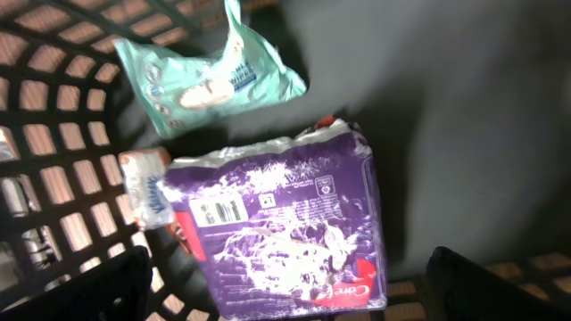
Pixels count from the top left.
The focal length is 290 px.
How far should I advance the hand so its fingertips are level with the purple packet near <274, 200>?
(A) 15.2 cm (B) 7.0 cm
B
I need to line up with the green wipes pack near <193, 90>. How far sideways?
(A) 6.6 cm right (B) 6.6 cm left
B
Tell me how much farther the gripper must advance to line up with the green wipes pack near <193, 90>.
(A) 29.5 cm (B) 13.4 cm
B
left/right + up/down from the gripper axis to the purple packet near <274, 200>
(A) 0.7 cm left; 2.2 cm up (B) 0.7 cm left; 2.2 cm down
B
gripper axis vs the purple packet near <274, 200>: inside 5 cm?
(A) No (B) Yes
B
